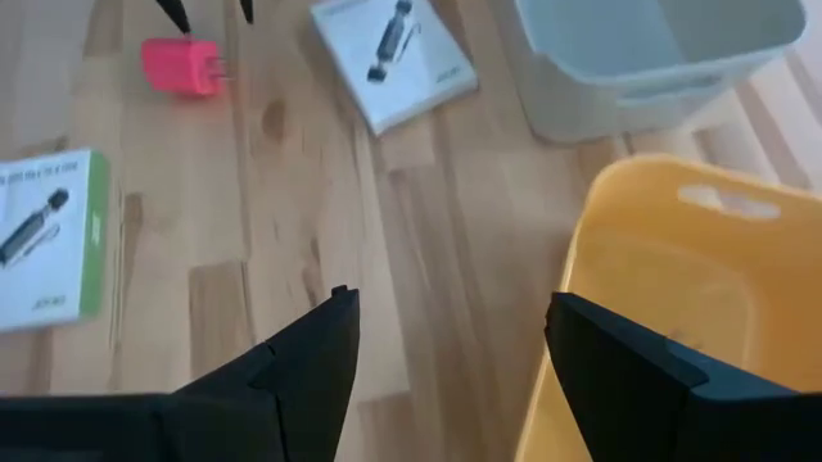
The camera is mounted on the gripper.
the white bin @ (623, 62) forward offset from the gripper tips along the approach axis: 227 mm
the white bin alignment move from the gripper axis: right 137 mm, then up 65 mm
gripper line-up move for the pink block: left 173 mm, then up 63 mm
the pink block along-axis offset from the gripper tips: 209 mm
